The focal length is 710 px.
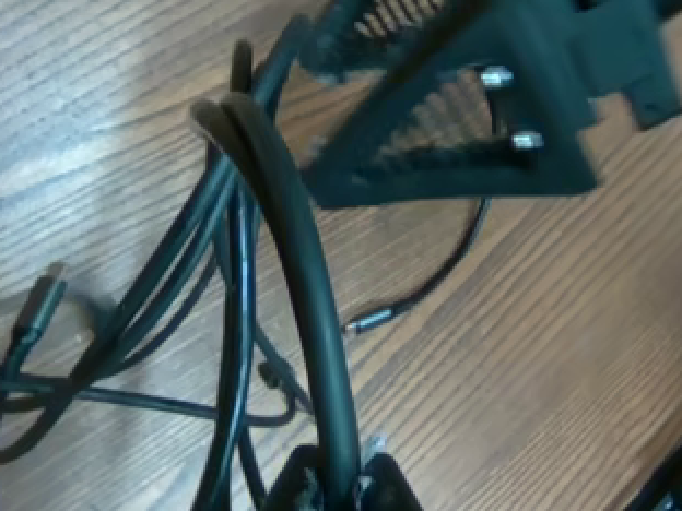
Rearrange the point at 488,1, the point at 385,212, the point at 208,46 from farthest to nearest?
the point at 385,212 → the point at 208,46 → the point at 488,1

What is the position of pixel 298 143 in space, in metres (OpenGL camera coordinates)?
(-0.023, 0.062, -0.390)

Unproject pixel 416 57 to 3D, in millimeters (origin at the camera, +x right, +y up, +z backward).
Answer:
(19, 51, -179)

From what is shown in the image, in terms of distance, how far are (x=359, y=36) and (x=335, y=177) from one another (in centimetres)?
8.2

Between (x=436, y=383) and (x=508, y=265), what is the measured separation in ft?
0.29

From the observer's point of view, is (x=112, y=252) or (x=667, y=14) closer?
(x=667, y=14)

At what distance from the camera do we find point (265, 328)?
1.232 ft

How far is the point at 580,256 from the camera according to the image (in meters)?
0.47

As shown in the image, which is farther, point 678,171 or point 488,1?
point 678,171

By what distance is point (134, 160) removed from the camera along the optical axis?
35.3 centimetres

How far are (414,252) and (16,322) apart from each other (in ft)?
0.70

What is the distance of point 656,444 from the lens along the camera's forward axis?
1.602ft

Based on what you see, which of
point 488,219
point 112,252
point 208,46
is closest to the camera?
point 112,252

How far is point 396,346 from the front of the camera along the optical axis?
16.06 inches

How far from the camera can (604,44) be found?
0.18 m

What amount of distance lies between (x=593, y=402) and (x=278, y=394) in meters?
0.22

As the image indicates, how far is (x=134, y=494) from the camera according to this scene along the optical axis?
344 millimetres

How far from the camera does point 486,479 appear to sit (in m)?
0.43

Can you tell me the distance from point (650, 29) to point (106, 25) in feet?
0.88

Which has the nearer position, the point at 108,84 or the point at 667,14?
the point at 667,14

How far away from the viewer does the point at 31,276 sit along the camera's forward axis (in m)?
0.33

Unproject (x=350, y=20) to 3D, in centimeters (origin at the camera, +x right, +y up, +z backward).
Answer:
(0.4, 8.5, -25.5)

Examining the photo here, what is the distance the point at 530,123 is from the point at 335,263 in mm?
222
